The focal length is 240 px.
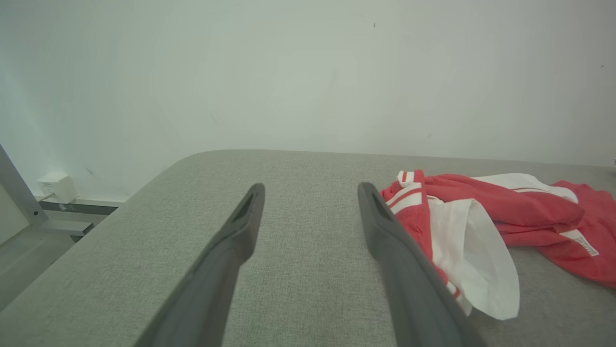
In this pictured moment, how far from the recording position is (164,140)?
26.14 inches

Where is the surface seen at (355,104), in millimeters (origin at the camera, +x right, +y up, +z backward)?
(118, 200, -591)

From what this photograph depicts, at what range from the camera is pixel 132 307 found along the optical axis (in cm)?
20.0

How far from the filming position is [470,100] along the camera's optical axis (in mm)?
571

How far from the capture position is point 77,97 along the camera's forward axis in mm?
621

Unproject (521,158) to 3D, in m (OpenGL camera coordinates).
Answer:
(0.597, 0.068, -0.631)

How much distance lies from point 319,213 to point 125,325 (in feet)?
0.711

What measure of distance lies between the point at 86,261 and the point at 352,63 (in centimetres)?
59.4

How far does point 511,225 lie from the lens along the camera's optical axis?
0.244 metres

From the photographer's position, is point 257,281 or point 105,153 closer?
point 257,281

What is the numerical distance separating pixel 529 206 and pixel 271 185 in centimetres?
31.4

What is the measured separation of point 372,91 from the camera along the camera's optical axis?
57.4 cm

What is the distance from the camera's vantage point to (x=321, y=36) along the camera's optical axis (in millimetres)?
527

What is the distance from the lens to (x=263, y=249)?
0.251 meters

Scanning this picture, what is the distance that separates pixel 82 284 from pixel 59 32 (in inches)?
28.11

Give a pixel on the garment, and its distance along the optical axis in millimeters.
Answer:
(501, 207), 240 millimeters

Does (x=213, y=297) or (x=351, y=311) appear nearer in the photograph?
(x=213, y=297)

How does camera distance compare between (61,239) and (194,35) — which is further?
(61,239)
